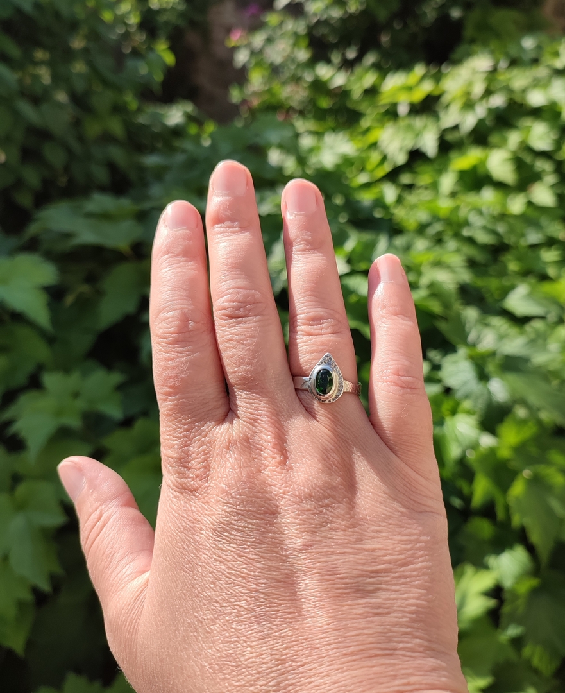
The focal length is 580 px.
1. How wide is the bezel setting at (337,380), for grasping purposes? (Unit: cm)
1.0 cm
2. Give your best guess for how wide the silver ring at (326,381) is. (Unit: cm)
2.0 cm
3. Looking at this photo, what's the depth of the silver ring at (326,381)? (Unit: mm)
172 mm
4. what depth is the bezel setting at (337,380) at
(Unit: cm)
17.2 cm
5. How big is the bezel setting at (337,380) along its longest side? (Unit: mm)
15 mm
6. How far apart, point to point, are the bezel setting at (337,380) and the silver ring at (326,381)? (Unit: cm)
0.3 cm
